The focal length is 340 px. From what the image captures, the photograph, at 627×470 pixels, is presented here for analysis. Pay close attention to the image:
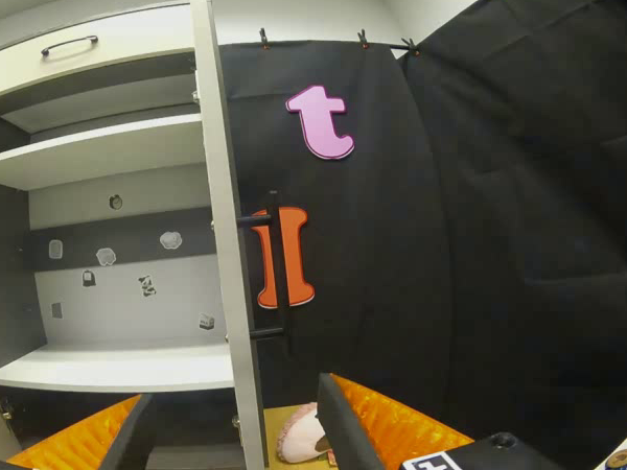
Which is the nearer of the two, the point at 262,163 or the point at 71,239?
the point at 71,239

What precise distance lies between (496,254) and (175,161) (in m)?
0.52

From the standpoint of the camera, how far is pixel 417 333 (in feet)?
1.87

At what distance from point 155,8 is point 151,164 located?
0.700 feet

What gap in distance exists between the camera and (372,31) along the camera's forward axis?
28.69 inches

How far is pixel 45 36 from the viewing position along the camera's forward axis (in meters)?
0.22

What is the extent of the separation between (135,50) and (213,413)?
0.45 meters

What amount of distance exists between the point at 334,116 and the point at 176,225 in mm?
355

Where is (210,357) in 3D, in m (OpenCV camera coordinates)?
(-0.102, 0.145, 0.314)

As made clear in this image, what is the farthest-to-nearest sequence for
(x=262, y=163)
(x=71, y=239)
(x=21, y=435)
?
(x=262, y=163) > (x=71, y=239) > (x=21, y=435)

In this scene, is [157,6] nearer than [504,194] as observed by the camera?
Yes

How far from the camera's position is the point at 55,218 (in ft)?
1.16

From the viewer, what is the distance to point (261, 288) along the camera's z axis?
20.58 inches

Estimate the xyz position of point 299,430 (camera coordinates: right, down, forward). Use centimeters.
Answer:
(-0.2, 26.7, 34.5)

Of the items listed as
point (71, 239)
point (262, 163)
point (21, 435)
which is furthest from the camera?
point (262, 163)

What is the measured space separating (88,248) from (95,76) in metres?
0.25

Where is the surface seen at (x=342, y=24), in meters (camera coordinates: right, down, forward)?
(0.117, -0.609, 0.709)

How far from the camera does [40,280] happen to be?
0.34 meters

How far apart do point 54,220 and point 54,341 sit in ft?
0.65

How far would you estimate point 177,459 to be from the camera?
0.24 m

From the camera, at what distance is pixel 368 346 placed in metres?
0.55

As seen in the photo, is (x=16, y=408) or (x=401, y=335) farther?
(x=401, y=335)

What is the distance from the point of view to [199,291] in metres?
0.40
